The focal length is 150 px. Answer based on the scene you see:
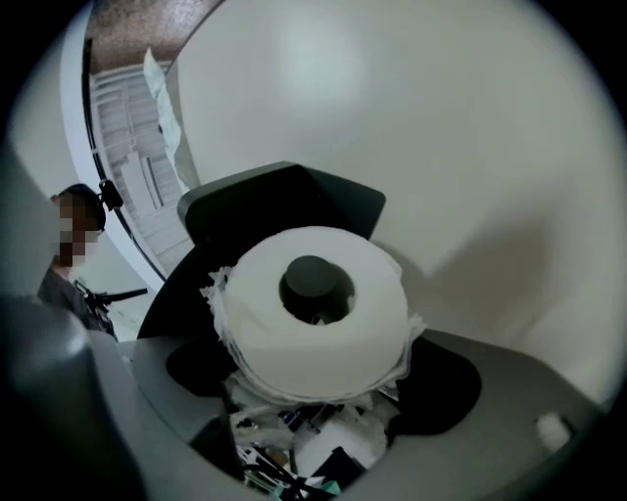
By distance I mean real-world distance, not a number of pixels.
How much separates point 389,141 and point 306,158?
0.07m

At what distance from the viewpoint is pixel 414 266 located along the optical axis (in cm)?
10.4

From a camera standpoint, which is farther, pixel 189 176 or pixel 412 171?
pixel 189 176

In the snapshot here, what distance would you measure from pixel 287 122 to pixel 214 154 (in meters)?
0.19

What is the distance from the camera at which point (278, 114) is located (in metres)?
0.10

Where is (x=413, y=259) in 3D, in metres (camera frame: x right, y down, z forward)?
(0.077, 0.008, 0.101)

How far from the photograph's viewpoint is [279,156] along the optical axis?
4.81 inches

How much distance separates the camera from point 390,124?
0.208 feet

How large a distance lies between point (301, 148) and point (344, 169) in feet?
0.14

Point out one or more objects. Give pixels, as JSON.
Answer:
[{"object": "white toilet paper roll", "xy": [265, 333]}]

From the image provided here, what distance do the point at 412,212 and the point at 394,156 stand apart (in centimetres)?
3.8

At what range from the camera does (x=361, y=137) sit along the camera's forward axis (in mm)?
76

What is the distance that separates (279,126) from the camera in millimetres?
103

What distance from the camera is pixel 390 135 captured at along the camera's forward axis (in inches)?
2.64

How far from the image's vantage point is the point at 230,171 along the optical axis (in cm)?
19.2

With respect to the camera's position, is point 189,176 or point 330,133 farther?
point 189,176

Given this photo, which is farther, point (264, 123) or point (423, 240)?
point (264, 123)

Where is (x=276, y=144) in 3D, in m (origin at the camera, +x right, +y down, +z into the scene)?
(-0.034, -0.096, 0.116)
